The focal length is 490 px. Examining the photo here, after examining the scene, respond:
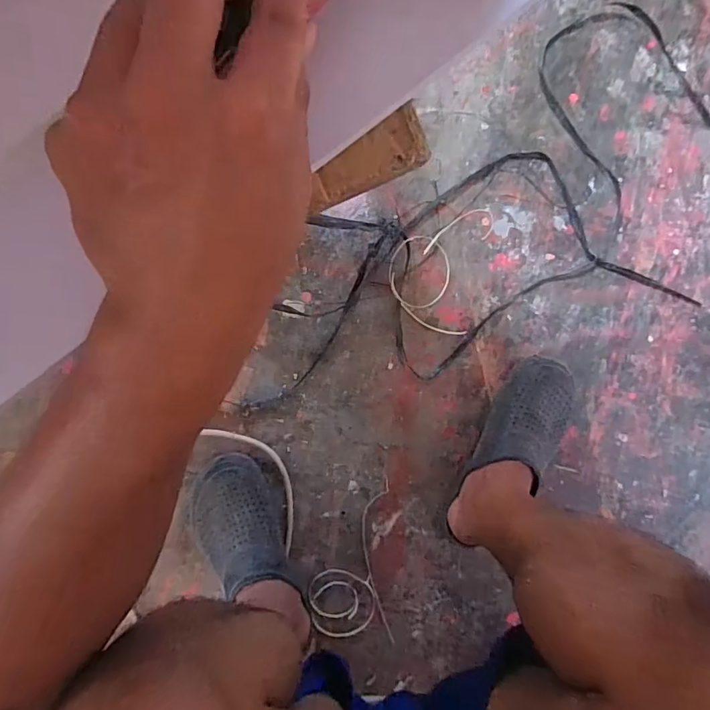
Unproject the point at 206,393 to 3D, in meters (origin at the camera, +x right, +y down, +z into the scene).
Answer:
(-0.063, 0.016, 0.206)

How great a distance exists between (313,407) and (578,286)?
39.7cm

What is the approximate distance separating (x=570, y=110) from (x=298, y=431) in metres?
0.558

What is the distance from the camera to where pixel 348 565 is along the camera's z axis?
0.656 m

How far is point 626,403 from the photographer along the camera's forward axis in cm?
68.7

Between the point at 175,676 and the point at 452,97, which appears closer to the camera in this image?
the point at 175,676

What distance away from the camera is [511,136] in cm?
64.5

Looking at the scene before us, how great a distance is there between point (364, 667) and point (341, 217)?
1.998ft

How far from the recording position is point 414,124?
25.0 cm

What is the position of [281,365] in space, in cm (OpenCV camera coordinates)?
(-9.5, 1.3, 63.2)

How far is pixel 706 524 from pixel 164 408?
2.638 ft

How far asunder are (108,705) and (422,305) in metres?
0.520

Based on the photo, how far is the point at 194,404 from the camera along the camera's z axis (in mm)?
204

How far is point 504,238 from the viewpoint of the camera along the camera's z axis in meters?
0.654

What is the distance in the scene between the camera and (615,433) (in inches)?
27.09

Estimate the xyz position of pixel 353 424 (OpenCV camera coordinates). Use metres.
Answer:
(-0.002, 0.093, 0.650)

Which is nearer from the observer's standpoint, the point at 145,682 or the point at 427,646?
the point at 145,682

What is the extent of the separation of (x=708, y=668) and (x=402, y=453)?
0.434 m

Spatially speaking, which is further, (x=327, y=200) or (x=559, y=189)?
(x=559, y=189)

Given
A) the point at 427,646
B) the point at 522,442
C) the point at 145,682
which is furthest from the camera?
the point at 427,646

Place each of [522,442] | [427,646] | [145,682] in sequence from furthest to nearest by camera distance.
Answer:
[427,646], [522,442], [145,682]

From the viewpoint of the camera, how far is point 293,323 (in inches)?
24.79

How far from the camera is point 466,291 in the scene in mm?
653
